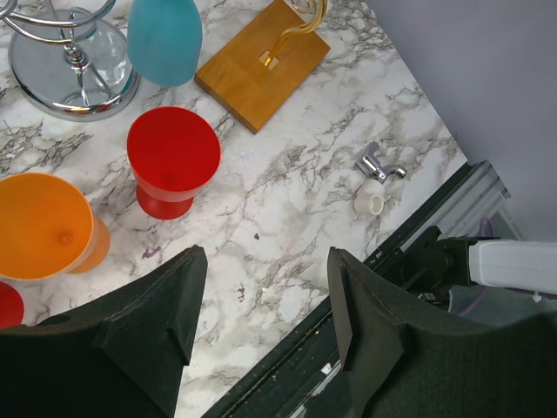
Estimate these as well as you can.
Straight-line check: does the chrome stand seen at (x=83, y=80) lie more than 900 mm from the fingertips?
A) No
B) Yes
Answer: A)
If a person nudged the red cup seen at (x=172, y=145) into line with the gripper, toward which side of the image would they nudge it?
A) left
B) right
Answer: B)
In the image, should the red cup move up or down to reach the chrome stand seen at (x=83, y=80)?
A) down
B) up
Answer: B)
